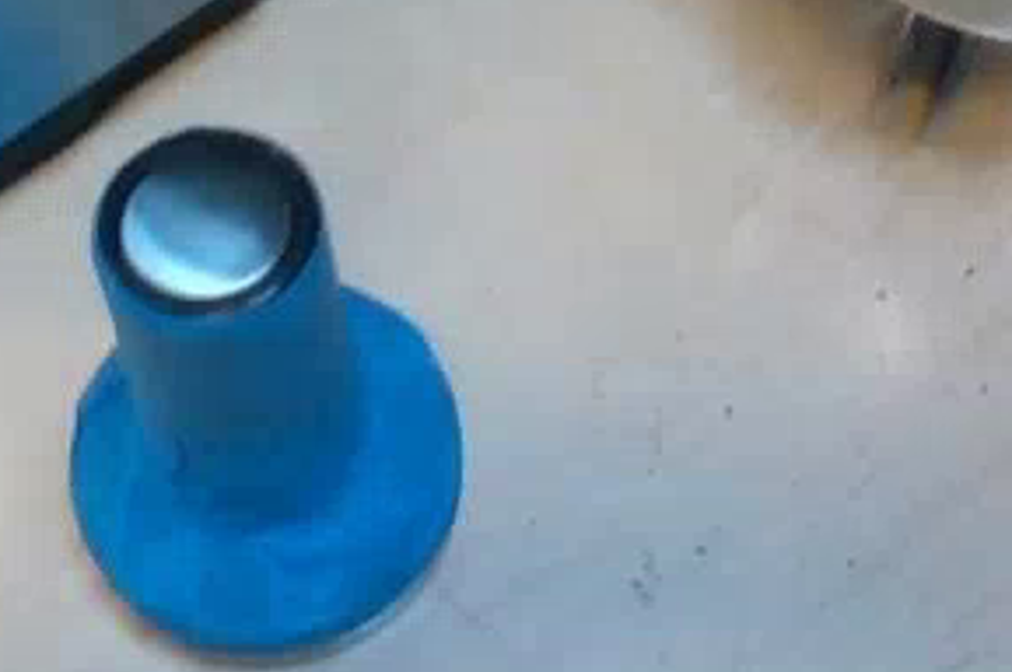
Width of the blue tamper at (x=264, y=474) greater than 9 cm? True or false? false
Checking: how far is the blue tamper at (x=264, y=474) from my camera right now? Its depth is about 0.24 m.
